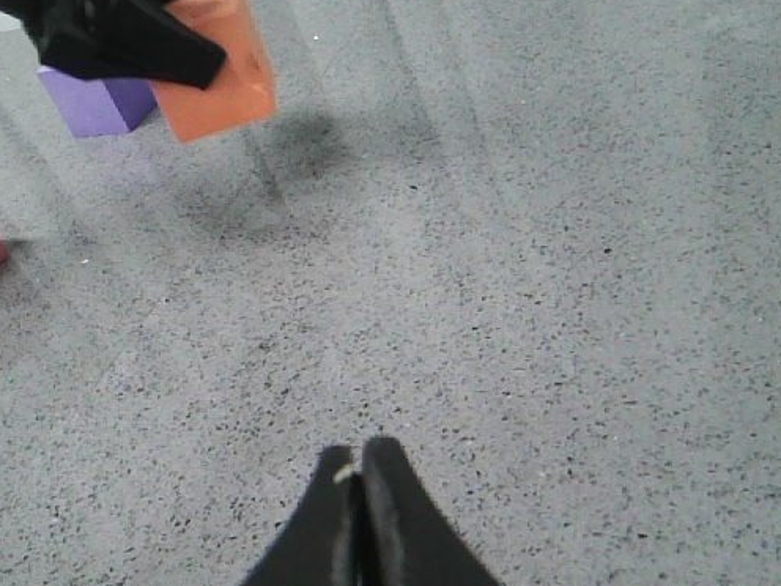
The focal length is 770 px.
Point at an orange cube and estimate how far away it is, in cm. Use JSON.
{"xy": [238, 98], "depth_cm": 42.9}
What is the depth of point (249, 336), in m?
0.385
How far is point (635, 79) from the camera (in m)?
0.461
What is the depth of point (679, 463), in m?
0.268
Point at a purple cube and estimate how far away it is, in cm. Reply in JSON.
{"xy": [101, 106], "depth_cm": 61.1}
